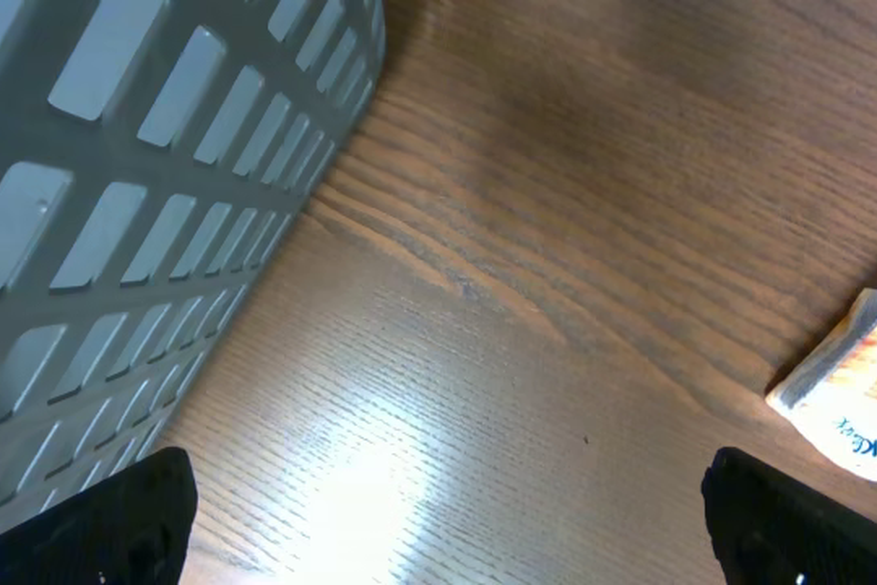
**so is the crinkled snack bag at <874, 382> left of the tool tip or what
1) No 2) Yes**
1

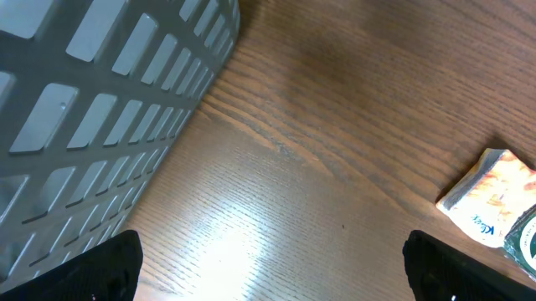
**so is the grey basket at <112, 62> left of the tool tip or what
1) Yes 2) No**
1

